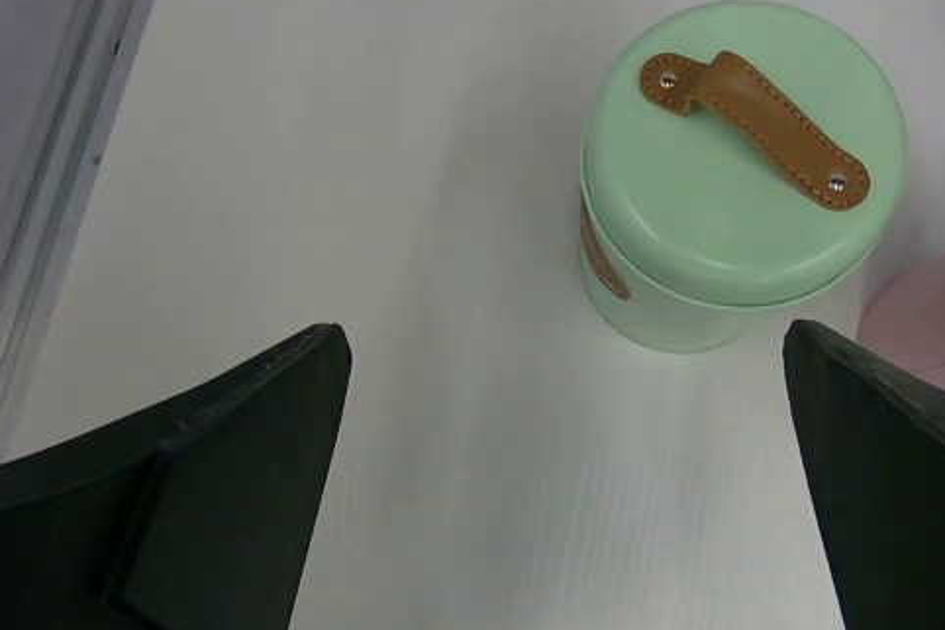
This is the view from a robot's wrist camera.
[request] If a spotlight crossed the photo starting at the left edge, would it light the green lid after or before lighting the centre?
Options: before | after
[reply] after
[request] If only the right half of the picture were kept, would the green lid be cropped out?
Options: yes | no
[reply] no
